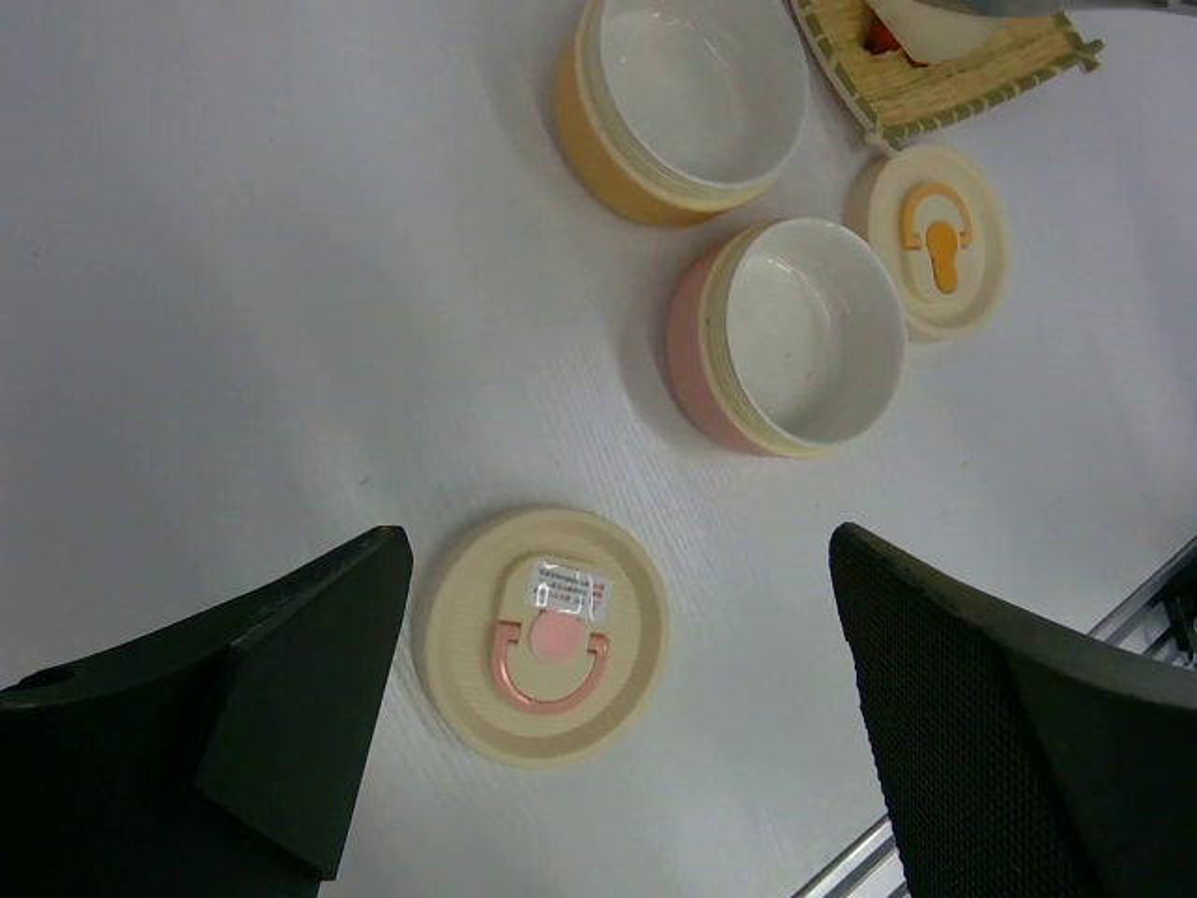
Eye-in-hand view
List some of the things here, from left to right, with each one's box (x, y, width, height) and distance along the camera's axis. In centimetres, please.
- beige lid with pink handle: [417, 509, 251, 258]; 32.0 cm
- yellow bowl: [555, 0, 251, 226]; 35.8 cm
- pink bowl: [666, 243, 108, 213]; 34.8 cm
- woven bamboo tray: [789, 0, 314, 152]; 42.3 cm
- beige lid with orange handle: [845, 146, 163, 196]; 42.5 cm

